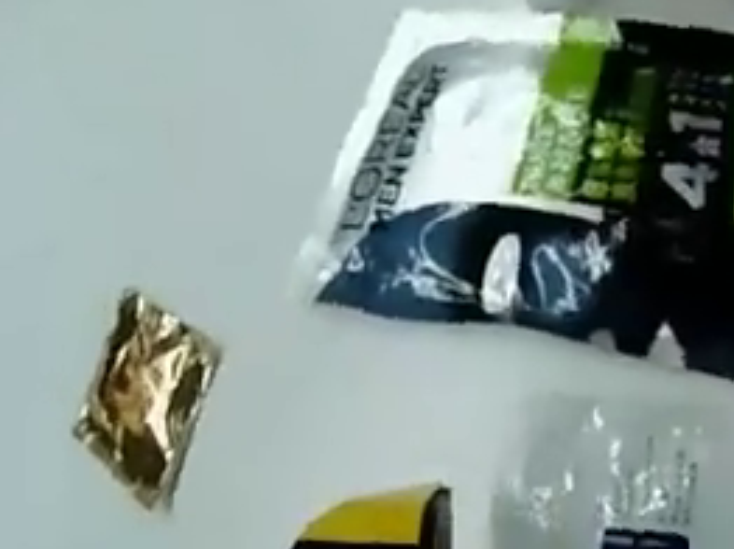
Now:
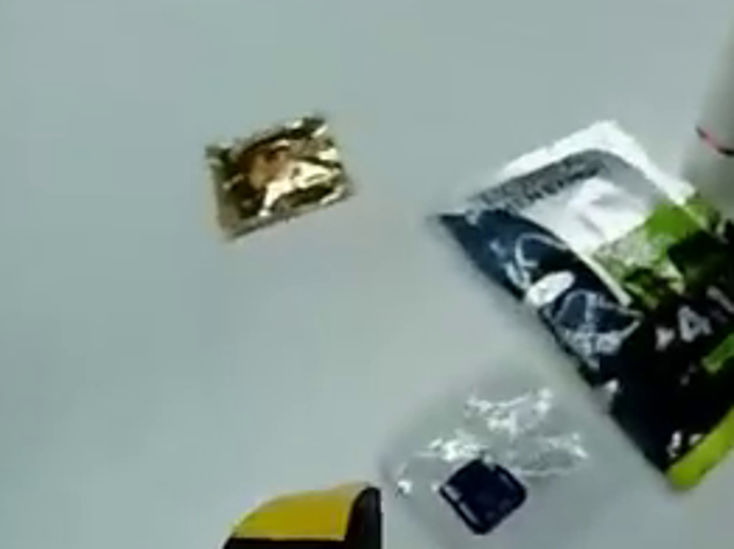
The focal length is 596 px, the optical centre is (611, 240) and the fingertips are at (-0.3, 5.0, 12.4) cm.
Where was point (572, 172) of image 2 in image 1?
[413, 106]
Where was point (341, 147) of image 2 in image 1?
[171, 311]
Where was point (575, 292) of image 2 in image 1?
[533, 254]
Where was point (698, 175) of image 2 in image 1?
out of view
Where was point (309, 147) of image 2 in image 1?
[145, 334]
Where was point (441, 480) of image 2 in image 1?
out of view
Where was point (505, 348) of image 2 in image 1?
[512, 384]
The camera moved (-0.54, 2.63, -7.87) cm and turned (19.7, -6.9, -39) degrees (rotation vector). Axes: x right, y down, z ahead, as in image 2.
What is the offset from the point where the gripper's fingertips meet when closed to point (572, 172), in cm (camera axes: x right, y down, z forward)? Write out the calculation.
Same point in image 1: (413, 106)
Lens distortion: too large to triangulate
Depth by eye ≈ 28.6 cm
Right of the camera = (x - centre x) × depth / focal length = (572 - 611) × 28.6 / 596 = -1.9 cm
Down from the camera = (y - centre y) × depth / focal length = (172 - 240) × 28.6 / 596 = -3.3 cm
Offset = (right, down, depth) - fingertips = (-1.9, -3.3, 28.6) - (-0.3, 5.0, 12.4) = (-1.6, -8.3, 16.2) cm
Would closing now pinch that exact spot? no
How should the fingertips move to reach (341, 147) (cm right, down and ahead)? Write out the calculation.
Same point in image 1: (171, 311)
Lens distortion: too large to triangulate
Depth by eye ≈ 26.4 cm
Right of the camera ≈ -13.1 cm
Down from the camera ≈ -4.5 cm
Offset = (right, down, depth) - fingertips = (-13.1, -4.5, 26.4) - (-0.3, 5.0, 12.4) = (-12.8, -9.5, 14.0) cm
Would closing now pinch that exact spot? no
